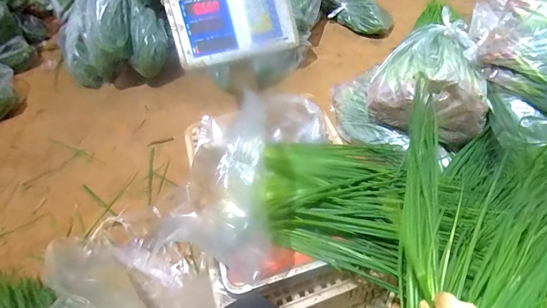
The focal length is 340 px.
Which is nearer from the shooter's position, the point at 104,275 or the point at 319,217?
the point at 319,217

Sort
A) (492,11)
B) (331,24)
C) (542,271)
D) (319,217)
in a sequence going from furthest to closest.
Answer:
(331,24)
(492,11)
(542,271)
(319,217)

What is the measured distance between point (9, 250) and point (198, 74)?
0.758 meters

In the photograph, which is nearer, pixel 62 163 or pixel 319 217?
pixel 319 217

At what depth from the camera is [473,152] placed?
2.804ft

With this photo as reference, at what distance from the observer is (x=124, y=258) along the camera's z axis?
93.4 cm

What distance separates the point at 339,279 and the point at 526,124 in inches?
22.03

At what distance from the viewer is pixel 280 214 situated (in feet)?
2.004

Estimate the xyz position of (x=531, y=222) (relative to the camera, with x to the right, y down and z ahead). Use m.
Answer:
(0.621, 0.163, 0.752)

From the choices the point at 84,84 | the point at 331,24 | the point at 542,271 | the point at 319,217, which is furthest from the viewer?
the point at 331,24

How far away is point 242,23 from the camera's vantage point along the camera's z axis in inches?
26.29

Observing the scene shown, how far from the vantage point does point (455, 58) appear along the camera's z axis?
0.801m

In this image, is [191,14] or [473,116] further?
[473,116]

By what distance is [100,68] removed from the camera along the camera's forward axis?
4.270 feet

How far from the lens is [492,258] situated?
77.9 centimetres

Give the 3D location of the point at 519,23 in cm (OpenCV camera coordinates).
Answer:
(56.1, -29.6, 71.5)

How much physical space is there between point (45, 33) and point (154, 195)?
3.641ft

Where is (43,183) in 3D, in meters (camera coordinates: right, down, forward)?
(-0.720, 0.093, 1.145)

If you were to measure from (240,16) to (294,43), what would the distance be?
0.115 meters

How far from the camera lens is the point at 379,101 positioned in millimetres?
908

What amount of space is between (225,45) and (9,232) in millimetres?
893

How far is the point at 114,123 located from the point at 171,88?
0.761 ft

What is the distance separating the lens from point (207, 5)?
65.8 cm
